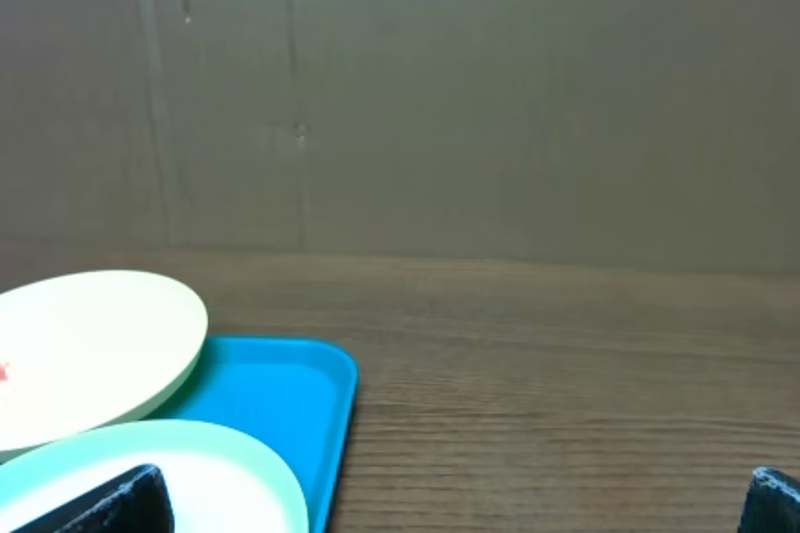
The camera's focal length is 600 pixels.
the yellow-green plate at column 54, row 357 forward distance from tips along the gripper's pointing direction - 0.295 m.
the yellow-green plate at column 54, row 357 left/right from fingers - Left 0.292 m.
gripper tip distance to the mint plate at column 219, row 502 - 0.269 m.
